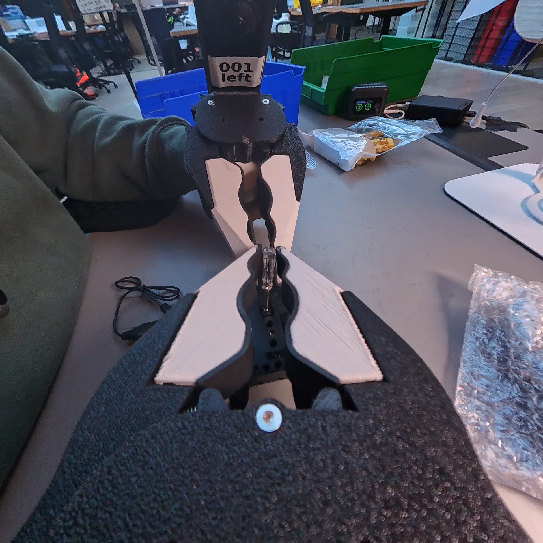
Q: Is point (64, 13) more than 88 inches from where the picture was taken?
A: Yes
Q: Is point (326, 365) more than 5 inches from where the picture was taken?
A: No
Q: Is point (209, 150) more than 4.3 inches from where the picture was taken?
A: Yes
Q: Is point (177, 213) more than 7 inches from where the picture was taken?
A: Yes
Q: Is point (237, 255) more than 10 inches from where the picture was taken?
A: No
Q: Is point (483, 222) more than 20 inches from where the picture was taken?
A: No
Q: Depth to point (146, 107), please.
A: Depth: 19.6 inches.
